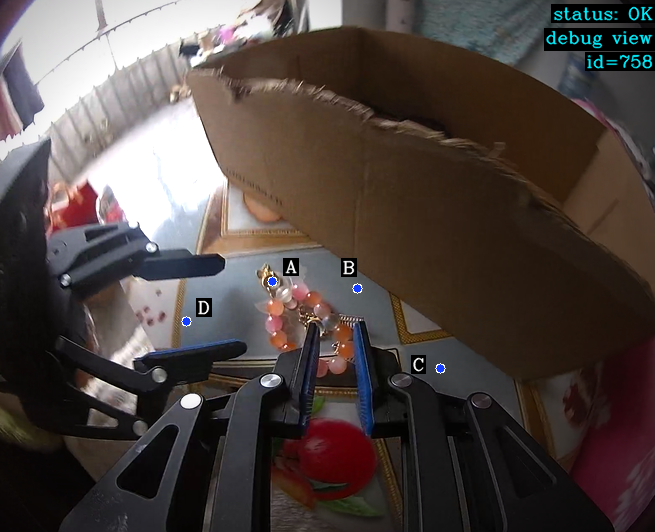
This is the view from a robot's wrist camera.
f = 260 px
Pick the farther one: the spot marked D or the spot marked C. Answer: the spot marked D
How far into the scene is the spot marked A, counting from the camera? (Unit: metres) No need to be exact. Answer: roughly 0.17 m
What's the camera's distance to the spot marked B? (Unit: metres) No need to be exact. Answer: roughly 0.16 m
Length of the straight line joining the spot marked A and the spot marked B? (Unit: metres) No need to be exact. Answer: roughly 0.06 m
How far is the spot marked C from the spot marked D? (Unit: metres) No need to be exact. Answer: roughly 0.17 m
